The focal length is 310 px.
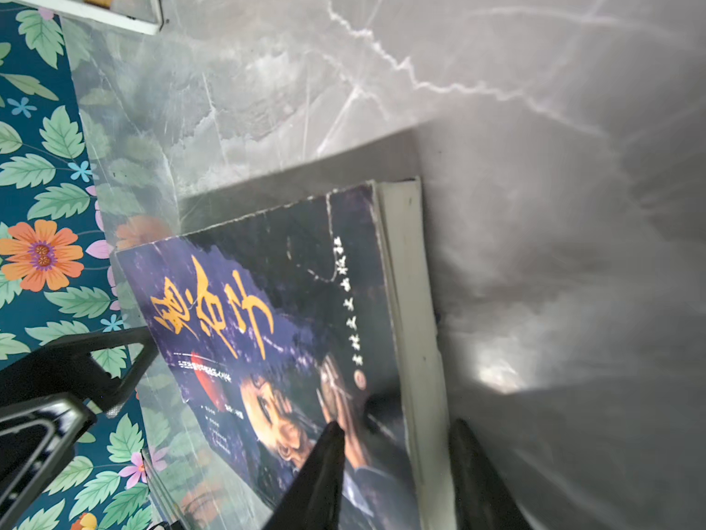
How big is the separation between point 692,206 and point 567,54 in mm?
36

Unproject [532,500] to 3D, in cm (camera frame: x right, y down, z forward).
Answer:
(4.9, 6.0, 8.0)

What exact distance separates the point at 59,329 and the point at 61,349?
0.443m

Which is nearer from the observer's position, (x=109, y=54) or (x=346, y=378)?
(x=346, y=378)

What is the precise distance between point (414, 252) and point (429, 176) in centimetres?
2.1

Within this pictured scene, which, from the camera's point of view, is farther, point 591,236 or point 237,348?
point 237,348

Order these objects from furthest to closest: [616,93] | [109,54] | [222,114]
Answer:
[109,54] > [222,114] > [616,93]

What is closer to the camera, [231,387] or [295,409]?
[295,409]

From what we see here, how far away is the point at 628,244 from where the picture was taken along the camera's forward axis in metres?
0.055

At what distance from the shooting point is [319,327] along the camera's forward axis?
101mm

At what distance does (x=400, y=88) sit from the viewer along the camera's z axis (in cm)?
8.7

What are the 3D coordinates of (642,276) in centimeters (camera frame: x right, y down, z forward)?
(5.7, 0.2, 5.4)

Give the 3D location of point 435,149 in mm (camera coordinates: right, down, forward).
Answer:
(23, -29, 82)

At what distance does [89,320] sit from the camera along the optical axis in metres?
0.612

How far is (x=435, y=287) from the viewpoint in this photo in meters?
0.091

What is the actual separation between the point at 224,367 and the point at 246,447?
0.155ft

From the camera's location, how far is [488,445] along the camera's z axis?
87mm

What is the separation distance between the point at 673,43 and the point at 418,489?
9.3 cm

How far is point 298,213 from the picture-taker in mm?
93

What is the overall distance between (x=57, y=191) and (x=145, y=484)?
0.511 m

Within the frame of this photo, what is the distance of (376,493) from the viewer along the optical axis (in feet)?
0.333

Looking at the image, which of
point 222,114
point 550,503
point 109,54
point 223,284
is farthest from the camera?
point 109,54

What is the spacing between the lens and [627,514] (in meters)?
0.064
